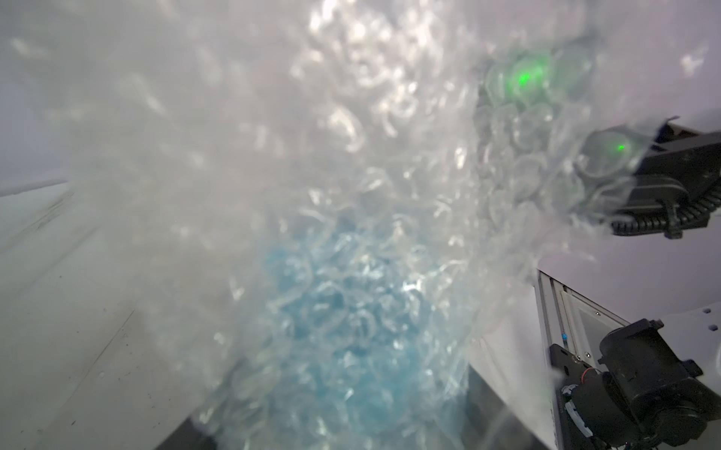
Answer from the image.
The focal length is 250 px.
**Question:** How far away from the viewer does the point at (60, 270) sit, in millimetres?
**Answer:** 273 millimetres

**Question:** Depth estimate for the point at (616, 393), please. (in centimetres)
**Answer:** 30.5 centimetres

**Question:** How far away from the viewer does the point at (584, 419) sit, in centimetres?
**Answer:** 32.1 centimetres

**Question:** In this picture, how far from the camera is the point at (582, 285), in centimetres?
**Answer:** 58.8 centimetres

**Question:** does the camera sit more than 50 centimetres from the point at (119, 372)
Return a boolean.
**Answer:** false

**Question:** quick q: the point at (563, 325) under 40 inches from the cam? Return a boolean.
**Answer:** true

